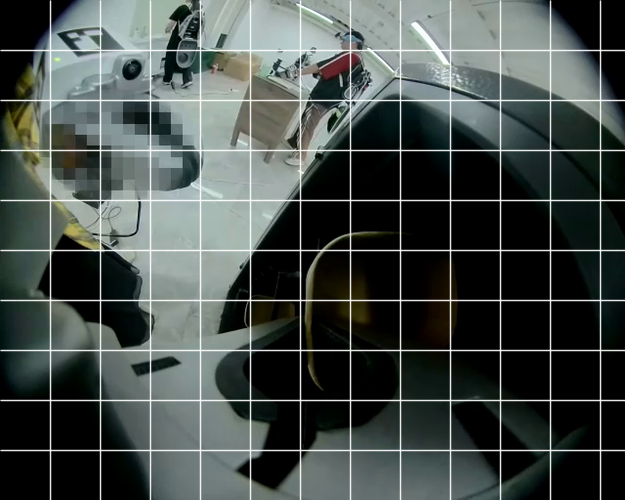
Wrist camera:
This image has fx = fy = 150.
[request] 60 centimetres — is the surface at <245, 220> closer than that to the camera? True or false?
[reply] false
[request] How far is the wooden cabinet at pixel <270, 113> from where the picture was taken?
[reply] 101.2 centimetres
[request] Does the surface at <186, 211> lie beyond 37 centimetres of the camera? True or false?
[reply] true
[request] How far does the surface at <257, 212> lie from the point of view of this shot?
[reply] 114.1 centimetres
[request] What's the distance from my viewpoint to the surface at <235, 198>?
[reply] 106.6 centimetres
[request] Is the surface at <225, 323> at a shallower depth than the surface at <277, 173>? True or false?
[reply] true
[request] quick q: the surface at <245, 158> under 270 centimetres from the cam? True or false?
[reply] true
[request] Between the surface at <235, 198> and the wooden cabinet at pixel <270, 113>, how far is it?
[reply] 83.0 centimetres
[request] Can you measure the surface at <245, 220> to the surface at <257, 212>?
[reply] 12.9 centimetres
